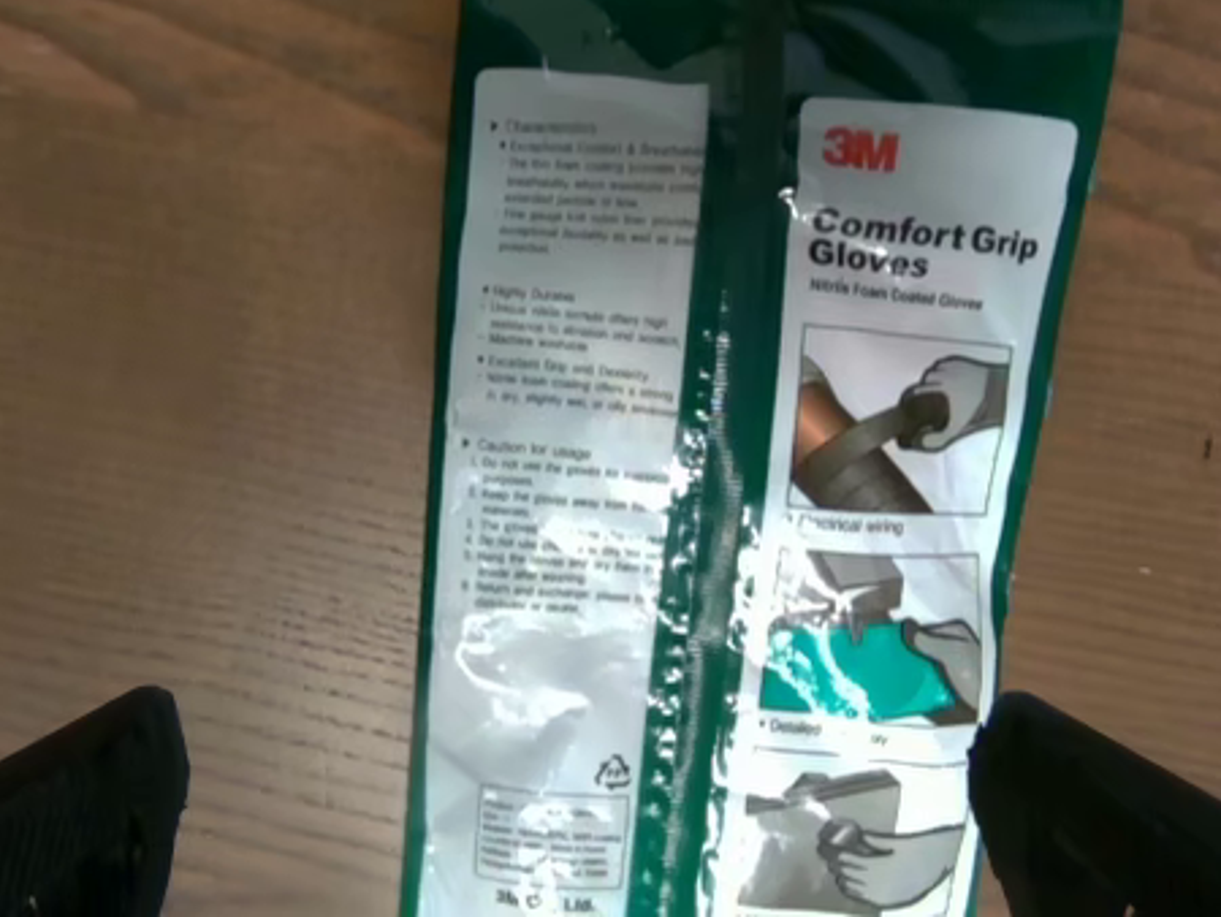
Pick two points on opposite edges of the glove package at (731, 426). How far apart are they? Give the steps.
Real size ~ 13.4 cm
Edges: (438, 409), (1034, 444)
Size in the image = sqrt((1034 - 438)**2 + (444 - 409)**2) = 597 px
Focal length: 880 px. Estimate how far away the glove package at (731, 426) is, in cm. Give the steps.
Depth = focal length * real size / size in the image = 880 * 13.4 / 597 = 19.8 cm
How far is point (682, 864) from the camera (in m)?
0.20
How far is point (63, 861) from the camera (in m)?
0.08
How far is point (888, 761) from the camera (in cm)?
19.5
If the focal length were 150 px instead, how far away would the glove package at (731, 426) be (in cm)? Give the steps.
Depth = focal length * real size / size in the image = 150 * 13.4 / 597 = 3.4 cm
